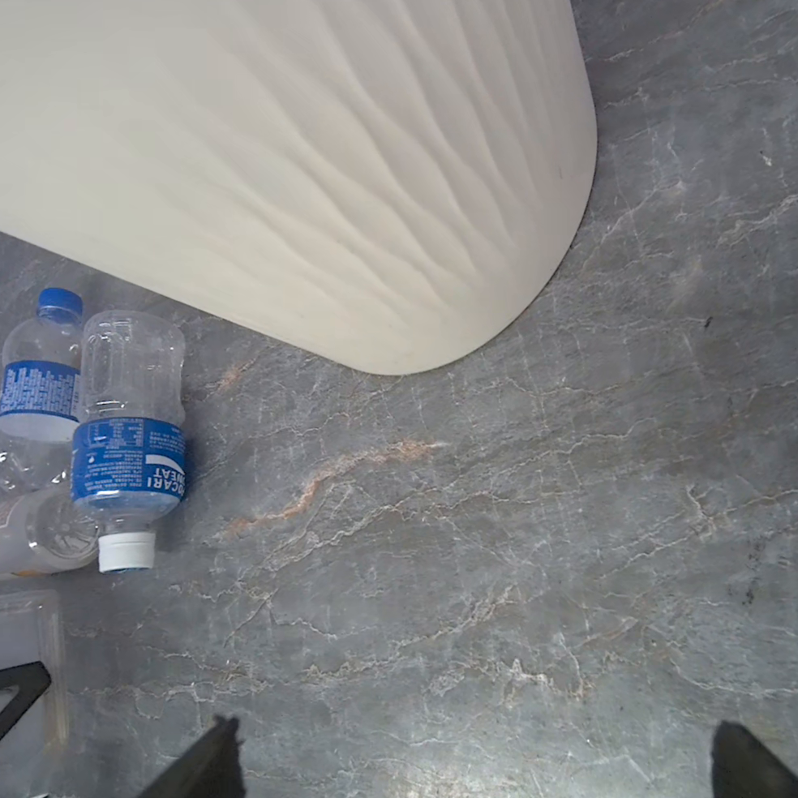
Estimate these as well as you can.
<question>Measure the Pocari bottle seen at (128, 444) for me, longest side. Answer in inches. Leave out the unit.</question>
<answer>6.3</answer>
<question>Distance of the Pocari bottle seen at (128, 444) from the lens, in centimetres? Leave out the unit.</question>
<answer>34.6</answer>
